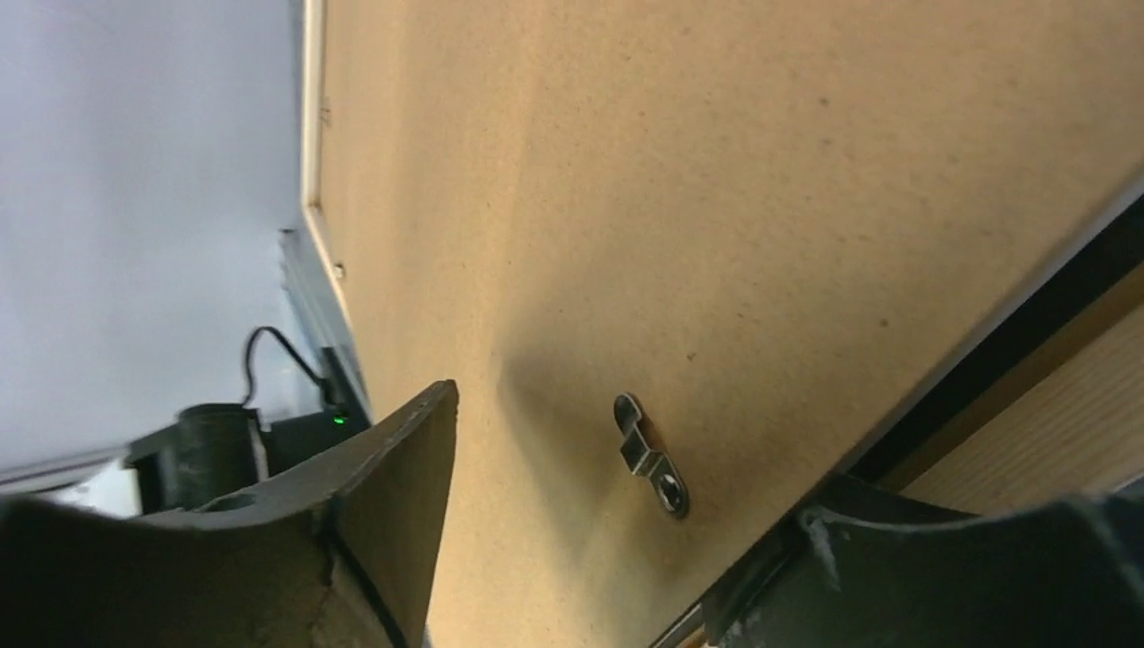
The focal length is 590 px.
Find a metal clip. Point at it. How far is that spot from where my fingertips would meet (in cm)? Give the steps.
Where the fingertips would meet: pixel (562, 391), depth ≈ 15.0 cm
Metal clip: pixel (629, 412), depth ≈ 12.4 cm
Ahead = object depth - fingertip depth = 12.4 - 15.0 = -2.6 cm
Right of the fingertips ≈ 1.4 cm
Down from the fingertips ≈ 0.2 cm
Distance = √(ahead² + right² + down²) = √((-2.6)² + 1.4² + 0.2²) = 3.0 cm
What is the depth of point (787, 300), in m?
0.10
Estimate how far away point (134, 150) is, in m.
0.56
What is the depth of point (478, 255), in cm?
19.0
